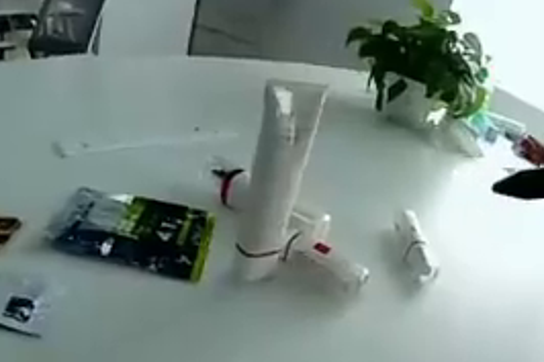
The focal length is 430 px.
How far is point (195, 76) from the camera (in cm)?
101.7
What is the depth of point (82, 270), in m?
0.367
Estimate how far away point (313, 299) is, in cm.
39.6
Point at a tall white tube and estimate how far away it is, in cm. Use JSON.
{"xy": [291, 111], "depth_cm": 31.5}
